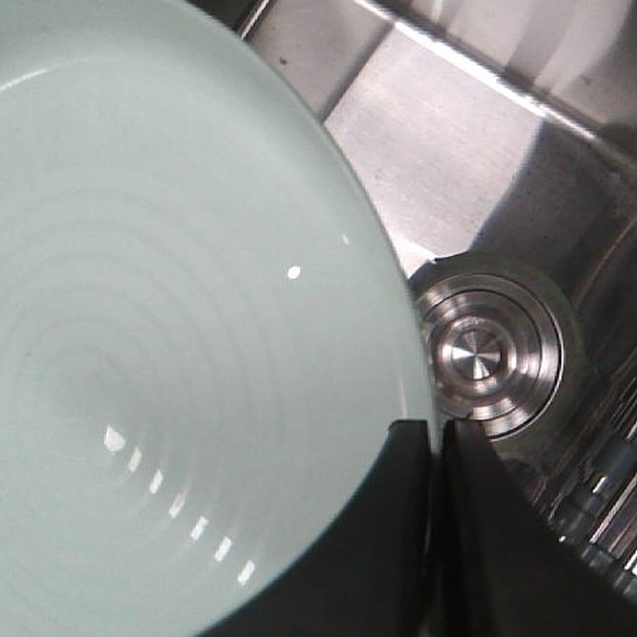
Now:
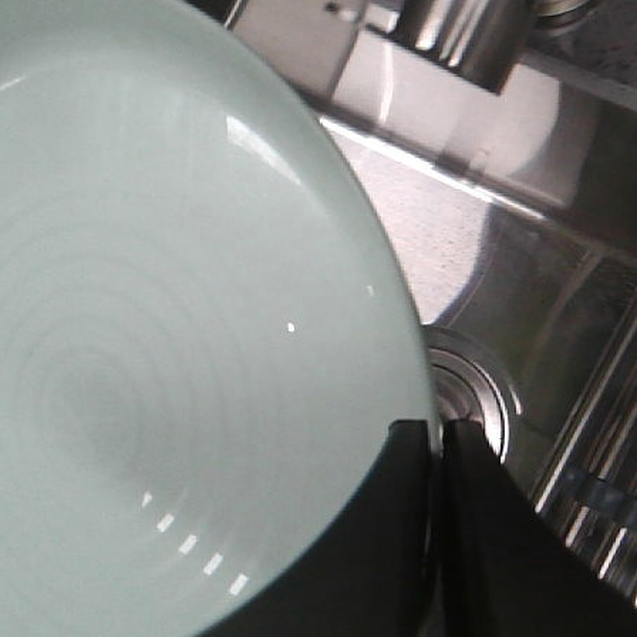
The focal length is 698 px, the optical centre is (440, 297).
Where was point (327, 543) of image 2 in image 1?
on the gripper
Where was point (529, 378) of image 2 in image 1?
[588, 316]
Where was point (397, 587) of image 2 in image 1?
on the gripper
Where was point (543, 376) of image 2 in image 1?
[601, 316]
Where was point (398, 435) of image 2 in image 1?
on the gripper
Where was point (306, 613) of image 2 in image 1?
on the gripper
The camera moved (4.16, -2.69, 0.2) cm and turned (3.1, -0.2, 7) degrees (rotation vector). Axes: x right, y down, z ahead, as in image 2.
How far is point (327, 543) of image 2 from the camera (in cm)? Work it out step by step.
In image 1: it moves with the camera, so can't triangulate
Depth by eye ≈ 7.8 cm
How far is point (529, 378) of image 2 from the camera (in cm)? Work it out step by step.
In image 1: (588, 316)
Lens distortion: small
Without the rotation = (588, 316) rotated by (-3.1, 0.2, -7) degrees = (594, 335)
Disparity in x = 594 - 529 = 65 px
Pixels from centre = 594 - 440 = 154 px
Depth = (focal length * move right - pixels from centre * move ahead) / disparity = (698 * 4.16 - 154 * 0.2) / 65 = (2903.68 - 30.8) / 65 = 2872.88 / 65 = 44.2 cm
